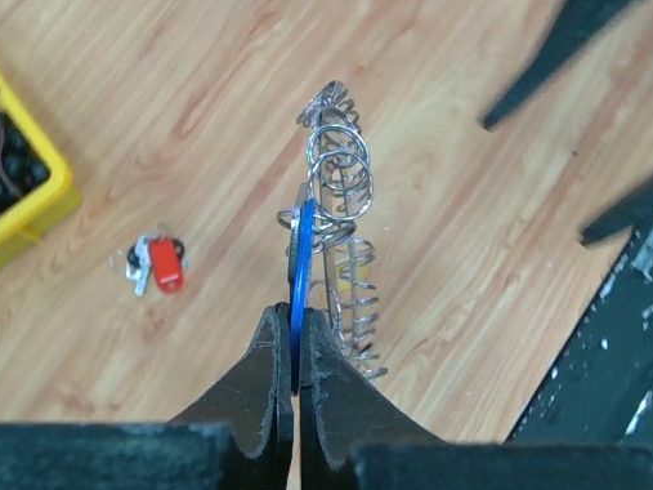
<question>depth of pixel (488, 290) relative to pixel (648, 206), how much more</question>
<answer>Around 11.0 inches, I think.</answer>
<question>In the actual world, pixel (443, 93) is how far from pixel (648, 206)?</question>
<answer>I get 13.6 inches.</answer>
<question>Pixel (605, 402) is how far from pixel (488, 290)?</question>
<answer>Looks like 4.5 inches.</answer>
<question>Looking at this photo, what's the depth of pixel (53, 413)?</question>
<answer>It's 17.0 inches away.</answer>
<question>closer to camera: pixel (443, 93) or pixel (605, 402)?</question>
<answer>Looks like pixel (605, 402).</answer>
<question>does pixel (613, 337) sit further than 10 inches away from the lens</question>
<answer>yep</answer>
